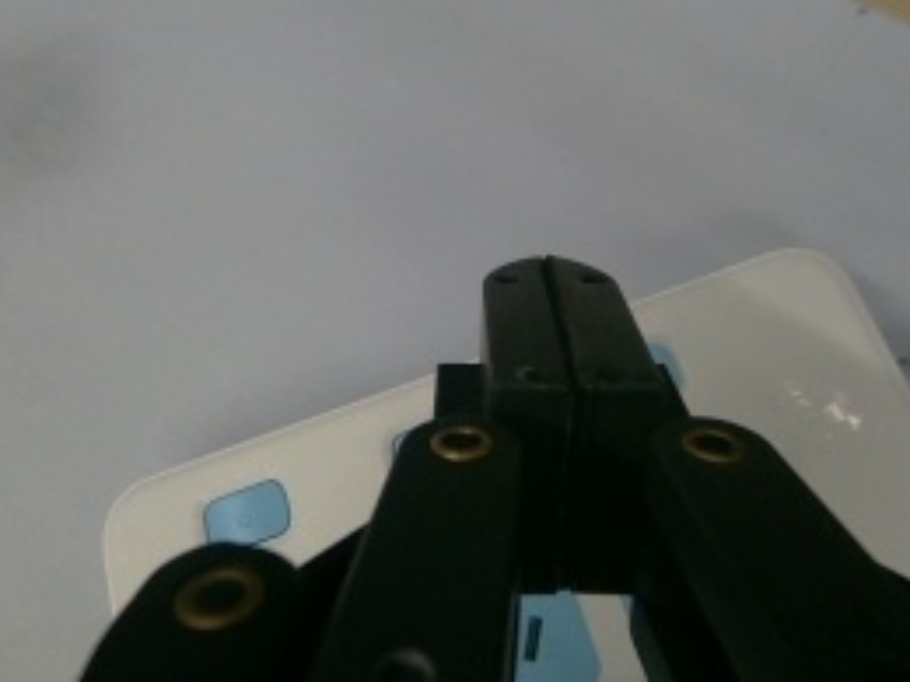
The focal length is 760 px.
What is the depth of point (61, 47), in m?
0.24
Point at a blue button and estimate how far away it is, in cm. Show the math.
Location: (246, 515)
Edge pixels: (208, 530), (288, 503)
Apparent size = sqrt((288 - 208)^2 + (530 - 503)^2) = 84 px
Physical size ≈ 1.8 cm
Depth = focal length * physical size / apparent size = 760 * 1.8 / 84 = 16.3 cm
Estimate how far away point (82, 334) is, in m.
0.21
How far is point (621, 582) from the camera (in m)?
0.08
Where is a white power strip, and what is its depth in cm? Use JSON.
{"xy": [761, 334], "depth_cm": 15.7}
